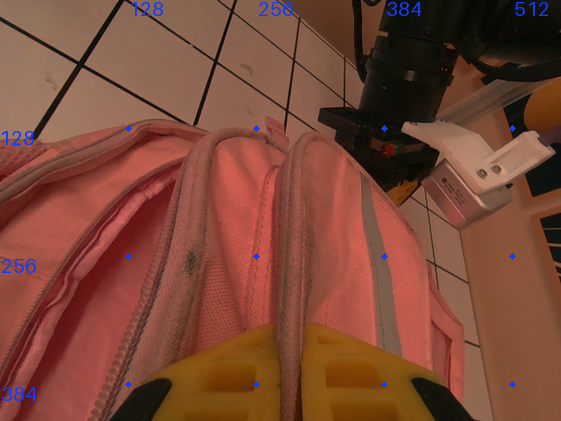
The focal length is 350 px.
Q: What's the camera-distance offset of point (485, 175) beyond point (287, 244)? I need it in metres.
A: 0.114 meters.
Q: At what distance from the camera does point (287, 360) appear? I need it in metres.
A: 0.071 meters.
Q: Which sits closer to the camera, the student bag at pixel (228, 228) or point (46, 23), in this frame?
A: The student bag at pixel (228, 228).
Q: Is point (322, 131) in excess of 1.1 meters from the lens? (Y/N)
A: N.
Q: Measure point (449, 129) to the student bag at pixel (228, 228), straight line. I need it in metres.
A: 0.193 meters.
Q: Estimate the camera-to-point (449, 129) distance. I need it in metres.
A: 0.239 meters.
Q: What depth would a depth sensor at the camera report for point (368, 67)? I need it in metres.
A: 0.247 meters.
